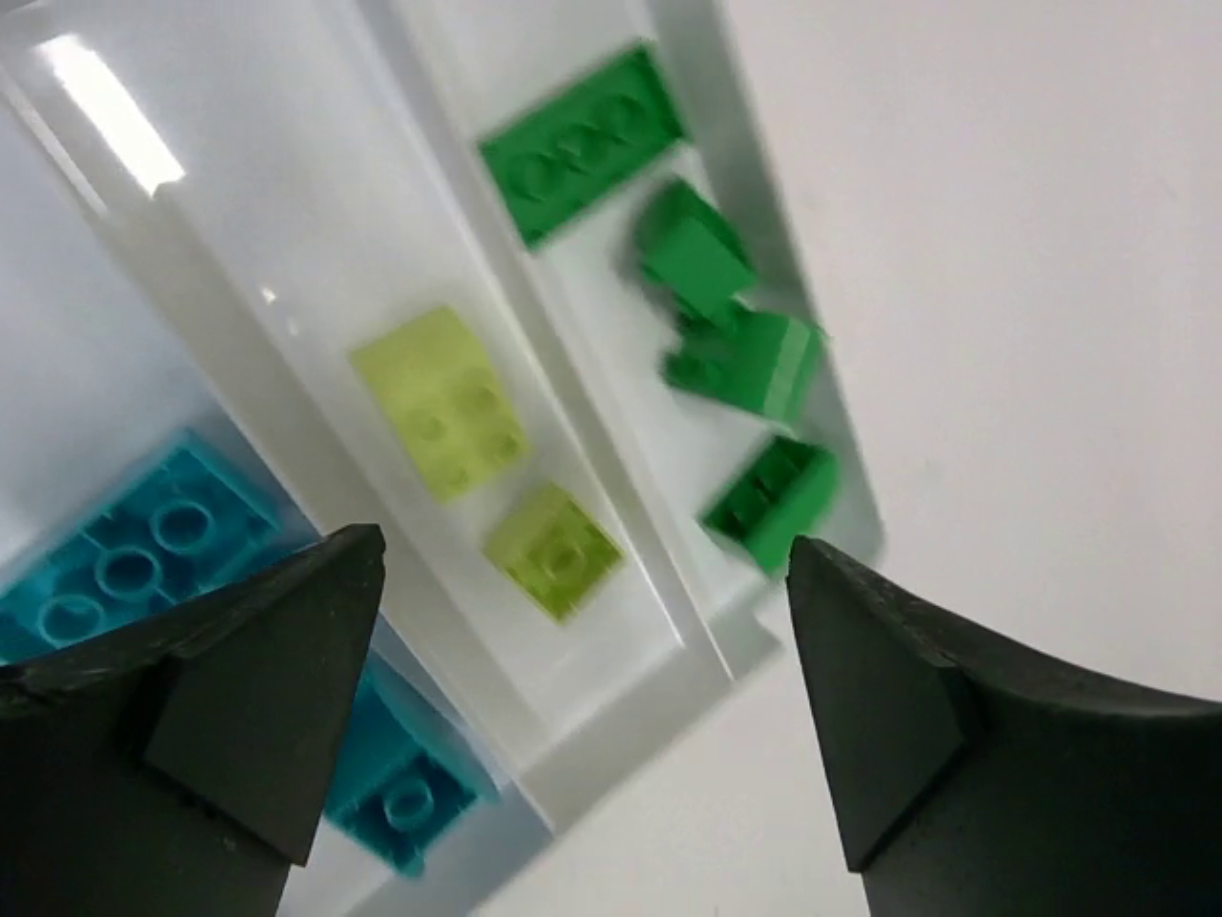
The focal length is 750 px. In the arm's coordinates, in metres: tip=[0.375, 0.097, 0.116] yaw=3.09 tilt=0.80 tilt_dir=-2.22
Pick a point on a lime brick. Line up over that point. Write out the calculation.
Lime brick: at (430, 377)
Where the gripper would land: (458, 467)
Offset right in the picture ≈ -0.005 m
Offset up in the picture ≈ 0.026 m
Picture right, in the arm's axes = (cos(yaw), sin(yaw)) = (cos(3.09), sin(3.09)) = (-0.999, 0.052)
Picture up, in the arm's axes = (-sin(yaw), cos(yaw)) = (-0.052, -0.999)
Move = offset right × picture right + offset up × picture up = -0.005 × (-0.999, 0.052) + 0.026 × (-0.052, -0.999) = (0.004, -0.026) m
New position = tip + move = (0.375, 0.097) + (0.004, -0.026) = (0.379, 0.071) m
Length of the move = √(0.004² + (-0.026)²) = 0.026 m
Lined up before the move (within 0.02 m)? 0.026 ≥ 0.02, so no
